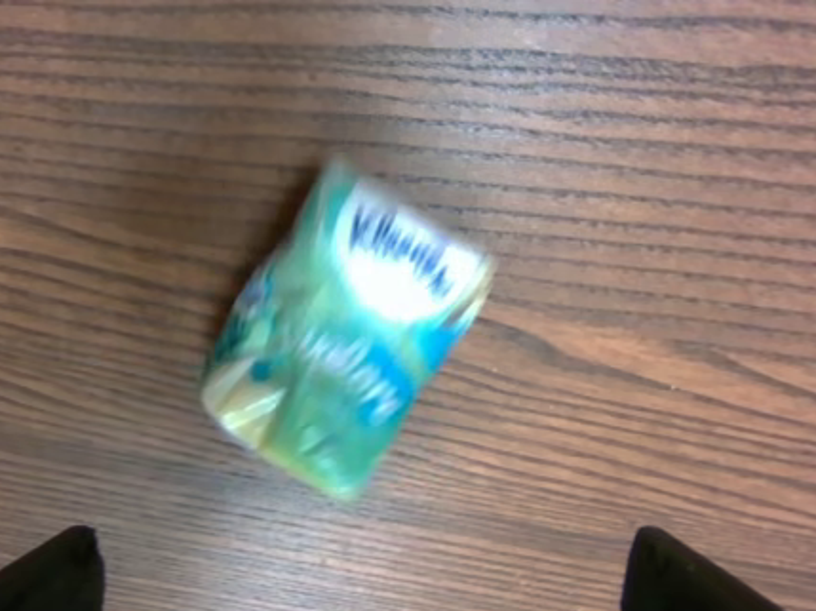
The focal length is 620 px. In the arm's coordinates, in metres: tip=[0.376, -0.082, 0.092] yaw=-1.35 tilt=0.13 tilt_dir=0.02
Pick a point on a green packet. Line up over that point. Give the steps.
Green packet: at (360, 303)
Spot straight below the gripper: (328, 394)
Gap right in the image ≈ 0.007 m
Gap up in the image ≈ 0.024 m
Image right, in the arm's axes = (cos(yaw), sin(yaw)) = (cos(-1.35), sin(-1.35)) = (0.219, -0.976)
Image up, in the arm's axes = (-sin(yaw), cos(yaw)) = (0.976, 0.219)
Move = gap right × image right + gap up × image up = 0.007 × (0.219, -0.976) + 0.024 × (0.976, 0.219) = (0.025, -0.002) m
Goal = tip + move = (0.376, -0.082) + (0.025, -0.002) = (0.401, -0.084) m
Distance to move = √(0.025² + (-0.002)²) = 0.025 m
Lined up to begin with (within 0.02 m)? 0.025 ≥ 0.02, so no
